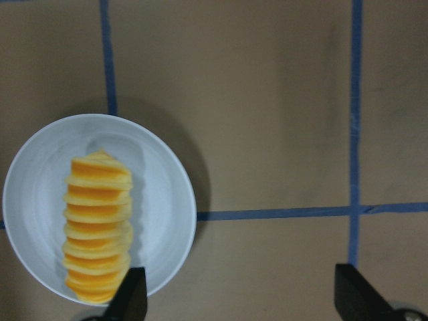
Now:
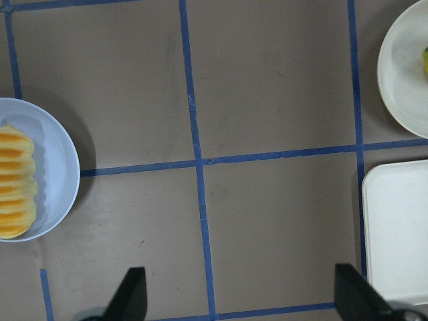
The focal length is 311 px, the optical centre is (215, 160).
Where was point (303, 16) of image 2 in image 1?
out of view
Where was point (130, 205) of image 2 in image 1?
[253, 262]
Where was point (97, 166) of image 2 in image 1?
[213, 209]
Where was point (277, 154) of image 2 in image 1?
out of view
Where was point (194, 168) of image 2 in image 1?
[346, 217]
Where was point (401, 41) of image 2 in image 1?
out of view
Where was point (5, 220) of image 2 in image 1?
[95, 283]
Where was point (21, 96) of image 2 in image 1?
[116, 110]
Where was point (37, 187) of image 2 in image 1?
[132, 235]
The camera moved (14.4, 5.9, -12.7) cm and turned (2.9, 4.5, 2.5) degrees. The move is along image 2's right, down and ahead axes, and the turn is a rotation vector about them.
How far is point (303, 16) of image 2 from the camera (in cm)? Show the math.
Match in image 1: out of view, so can't triangulate
Depth: about 43.9 cm
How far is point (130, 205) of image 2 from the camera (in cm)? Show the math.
Match in image 1: (253, 262)
Lens distortion: small
With the camera's turn undone = (253, 262) rotated by (-2.9, -4.5, -2.5) degrees = (234, 278)
Disparity in x = 234 - 130 = 104 px
Pixels from centre = 234 - 215 = 19 px
Depth = (focal length * move right - pixels from centre * move ahead) / disparity = (311 * 14.4 - 19 * (-12.7)) / 104 = (4478.4 - (-241.3)) / 104 = 4719.7 / 104 = 45.4 cm
